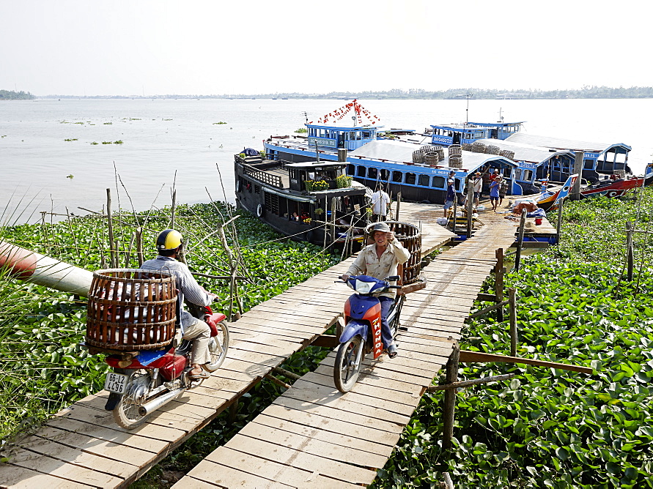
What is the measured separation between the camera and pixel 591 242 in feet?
52.7

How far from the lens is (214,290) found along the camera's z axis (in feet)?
38.4

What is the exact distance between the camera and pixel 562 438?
6.10m

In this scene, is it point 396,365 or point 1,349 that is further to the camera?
point 396,365

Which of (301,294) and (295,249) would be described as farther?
(295,249)

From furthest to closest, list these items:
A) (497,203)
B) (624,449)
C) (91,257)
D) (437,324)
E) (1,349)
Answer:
(497,203)
(91,257)
(437,324)
(624,449)
(1,349)

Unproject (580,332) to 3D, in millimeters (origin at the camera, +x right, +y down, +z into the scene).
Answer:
(4071, 1418, 8514)

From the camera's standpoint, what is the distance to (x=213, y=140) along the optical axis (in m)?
68.0

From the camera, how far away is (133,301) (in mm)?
4344

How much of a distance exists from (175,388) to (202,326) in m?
0.63

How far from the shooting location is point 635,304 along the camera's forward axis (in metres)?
9.89

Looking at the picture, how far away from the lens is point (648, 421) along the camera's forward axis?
238 inches

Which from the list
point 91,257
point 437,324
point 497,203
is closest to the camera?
point 437,324

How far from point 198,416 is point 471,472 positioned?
10.6 feet

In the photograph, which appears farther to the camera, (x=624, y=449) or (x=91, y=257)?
(x=91, y=257)

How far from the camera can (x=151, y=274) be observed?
4.84m

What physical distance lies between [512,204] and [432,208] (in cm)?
288

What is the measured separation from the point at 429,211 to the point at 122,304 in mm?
16135

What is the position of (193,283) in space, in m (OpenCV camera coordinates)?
(-1.30, 0.38, 5.28)

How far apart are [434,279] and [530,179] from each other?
16294mm

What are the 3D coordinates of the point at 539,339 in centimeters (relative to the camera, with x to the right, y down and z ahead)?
(350, 156, 871)

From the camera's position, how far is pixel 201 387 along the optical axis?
5.60 meters

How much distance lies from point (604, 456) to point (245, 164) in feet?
63.6
